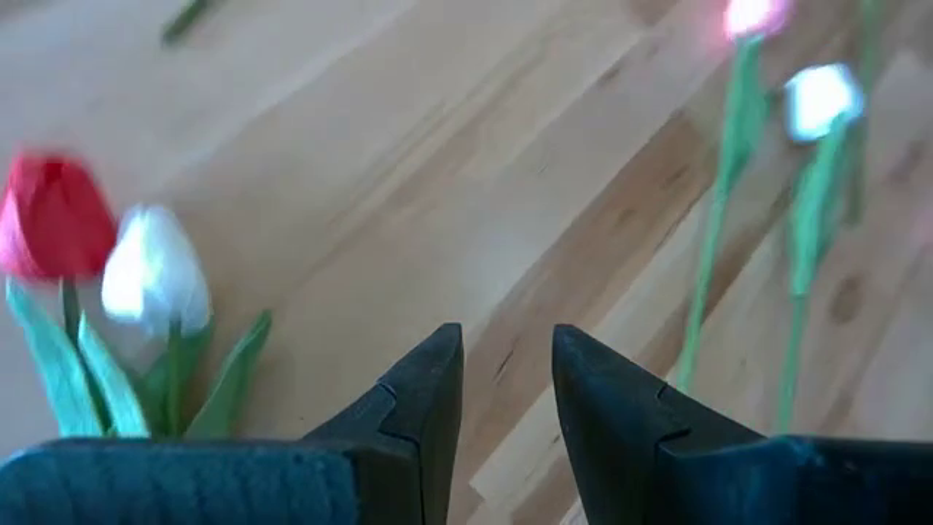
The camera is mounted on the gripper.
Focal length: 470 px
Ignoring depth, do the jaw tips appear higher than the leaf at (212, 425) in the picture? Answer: Yes
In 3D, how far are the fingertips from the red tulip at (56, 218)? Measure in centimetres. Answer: 15.8 centimetres
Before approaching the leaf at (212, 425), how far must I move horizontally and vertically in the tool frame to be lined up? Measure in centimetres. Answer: Left: 10.3 centimetres; down: 5.6 centimetres
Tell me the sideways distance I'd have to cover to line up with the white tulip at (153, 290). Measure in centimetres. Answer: Left: 11.2 centimetres
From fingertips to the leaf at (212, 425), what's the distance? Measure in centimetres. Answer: 12.5 centimetres
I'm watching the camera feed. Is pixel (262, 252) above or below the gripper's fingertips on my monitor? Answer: Above
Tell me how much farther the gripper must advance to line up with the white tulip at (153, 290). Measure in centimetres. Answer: 4.2 centimetres
